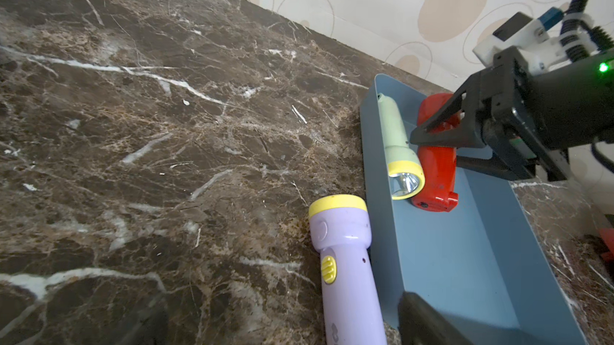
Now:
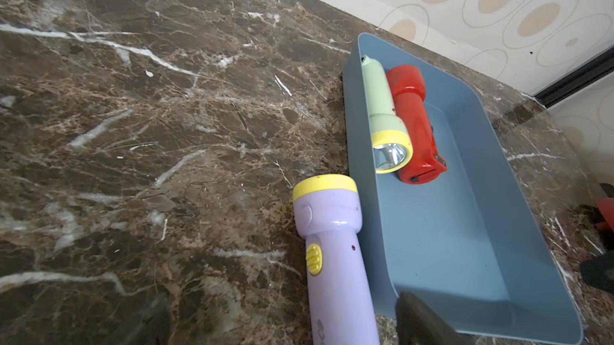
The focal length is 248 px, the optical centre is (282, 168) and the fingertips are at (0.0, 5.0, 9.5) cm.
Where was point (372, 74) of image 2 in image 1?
[387, 110]
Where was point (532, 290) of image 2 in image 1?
[540, 317]
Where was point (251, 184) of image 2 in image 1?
[271, 201]
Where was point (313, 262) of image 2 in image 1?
[328, 272]
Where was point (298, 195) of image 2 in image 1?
[313, 212]
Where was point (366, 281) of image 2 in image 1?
[375, 291]
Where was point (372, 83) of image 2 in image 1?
[387, 118]
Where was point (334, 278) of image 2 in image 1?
[346, 287]
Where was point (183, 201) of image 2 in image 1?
[213, 213]
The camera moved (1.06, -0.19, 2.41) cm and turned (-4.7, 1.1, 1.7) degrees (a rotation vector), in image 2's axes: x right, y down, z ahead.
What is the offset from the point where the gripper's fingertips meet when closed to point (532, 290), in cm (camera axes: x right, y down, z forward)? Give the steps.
In image 1: (540, 317)
Lens distortion: small
Without the rotation = (540, 317) rotated by (4.7, -1.1, -1.7) degrees = (523, 281)
Shift in x = 523 - 532 = -9 px, too small to triangulate
Estimated depth ~ 22.1 cm
Right of the camera ~ 22.4 cm
Down from the camera ~ 10.2 cm
Offset = (right, down, depth) - fingertips = (22.4, 10.2, 22.1) - (0.0, 5.0, 9.5) = (22.4, 5.2, 12.6) cm
Between the fingers? no
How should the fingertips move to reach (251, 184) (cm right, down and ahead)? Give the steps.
In image 1: (271, 201)
Lens distortion: small
Without the rotation = (271, 201) rotated by (4.7, -1.1, -1.7) degrees = (267, 181)
Shift in x = 267 - 251 = 16 px
Pixels from centre = 267 - 282 = -15 px
Depth = (focal length * move right - pixels from centre * move ahead) / shift = (248 * 1.06 - (-15) * 2.41) / 16 = (262.88 - (-36.15)) / 16 = 299.03 / 16 = 18.7 cm
Right of the camera = (x - centre x) * depth / focal length = (251 - 282) * 18.7 / 248 = -2.3 cm
Down from the camera = (y - centre y) * depth / focal length = (184 - 168) * 18.7 / 248 = 1.2 cm
Offset = (right, down, depth) - fingertips = (-2.3, 1.2, 18.7) - (0.0, 5.0, 9.5) = (-2.3, -3.8, 9.2) cm
Between the fingers? no
